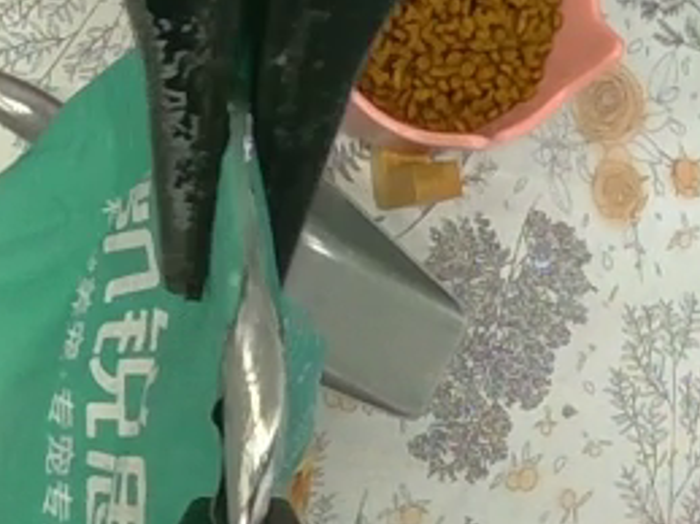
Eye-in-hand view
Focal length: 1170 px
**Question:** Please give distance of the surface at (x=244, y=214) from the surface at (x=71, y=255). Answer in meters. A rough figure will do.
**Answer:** 0.07 m

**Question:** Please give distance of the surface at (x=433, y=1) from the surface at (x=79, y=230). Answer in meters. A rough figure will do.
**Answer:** 0.32 m

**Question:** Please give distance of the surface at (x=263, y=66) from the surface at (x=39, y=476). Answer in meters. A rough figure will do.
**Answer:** 0.09 m

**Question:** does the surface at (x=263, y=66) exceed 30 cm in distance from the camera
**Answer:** no

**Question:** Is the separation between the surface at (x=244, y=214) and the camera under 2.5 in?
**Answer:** no

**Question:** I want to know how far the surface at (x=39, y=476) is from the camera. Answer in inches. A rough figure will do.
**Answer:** 7 in

